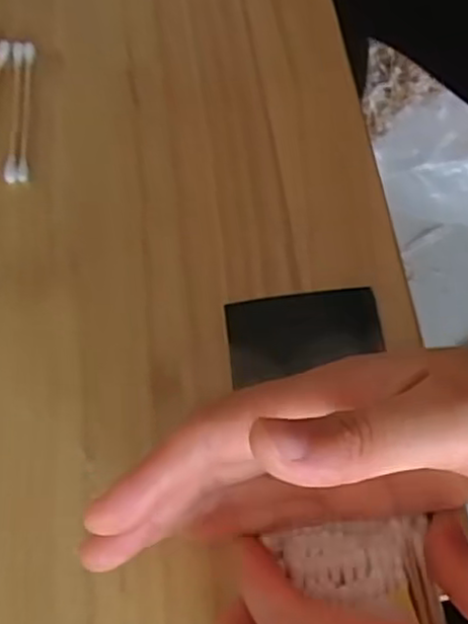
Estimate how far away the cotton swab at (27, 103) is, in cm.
31.6
